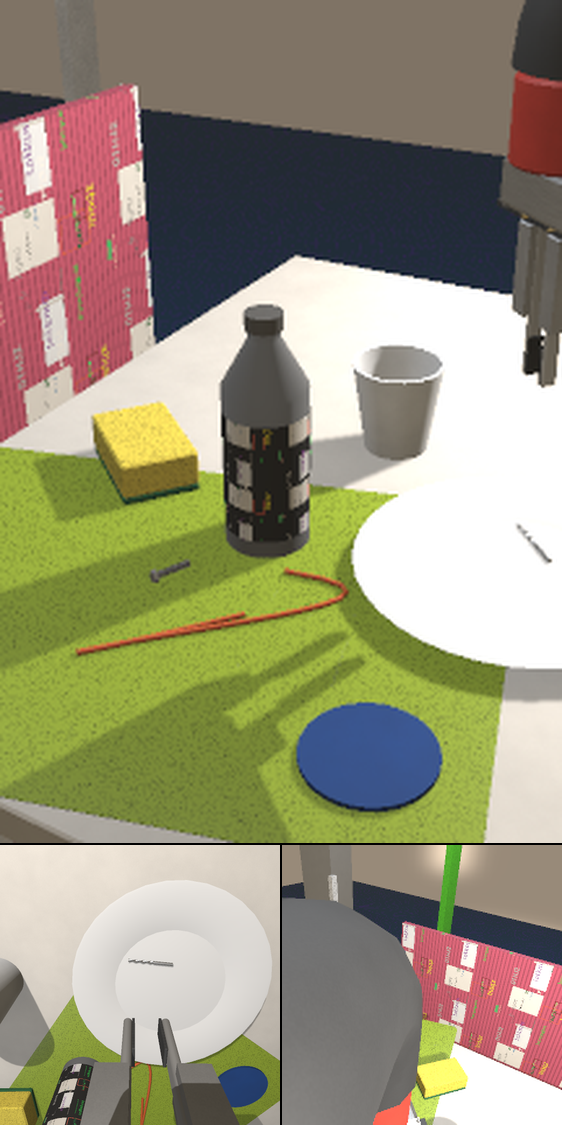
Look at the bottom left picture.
Query: Depth estimate for pixel (107, 849), please. No need to be exact.
Result: Estimated at 230 millimeters.
Query: Depth estimate for the plate at pixel (180, 993), please. No need to be exact.
Result: Estimated at 295 millimeters.
Query: Depth estimate for the coaster at pixel (243, 1085), please. No need to be exact.
Result: Estimated at 369 millimeters.
Query: Depth estimate for pixel (141, 975), please. No need to be exact.
Result: Estimated at 283 millimeters.
Query: Depth estimate for pixel (164, 996), please. No need to be exact.
Result: Estimated at 296 millimeters.
